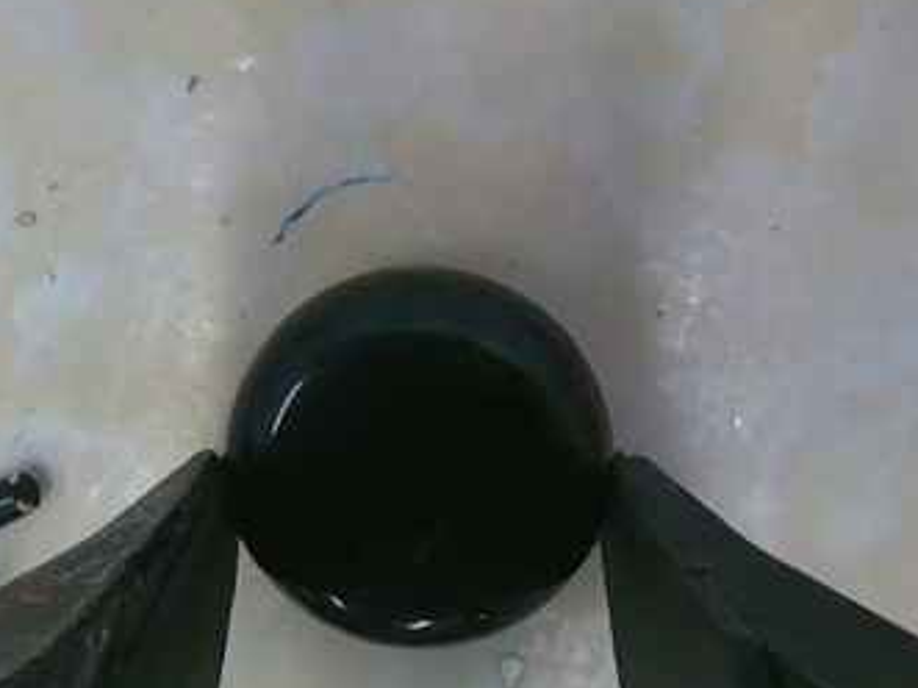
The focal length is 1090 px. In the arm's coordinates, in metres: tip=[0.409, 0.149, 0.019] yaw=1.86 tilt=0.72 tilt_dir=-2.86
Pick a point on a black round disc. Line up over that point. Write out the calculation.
Black round disc: at (417, 423)
Spot straight below the gripper: (430, 475)
Gap right in the image ≈ -0.002 m
Gap up in the image ≈ 0.011 m
Image right, in the arm's axes = (cos(yaw), sin(yaw)) = (cos(1.86), sin(1.86)) = (-0.285, 0.958)
Image up, in the arm's axes = (-sin(yaw), cos(yaw)) = (-0.958, -0.285)
Move = gap right · image right + gap up · image up = -0.002 · (-0.285, 0.958) + 0.011 · (-0.958, -0.285) = (-0.010, -0.005) m
Target = tip + move = (0.409, 0.149) + (-0.010, -0.005) = (0.399, 0.144) m
Distance to move = √((-0.010)² + (-0.005)²) = 0.011 m
Already lined up (within 0.02 m)? 0.011 < 0.02, so yes
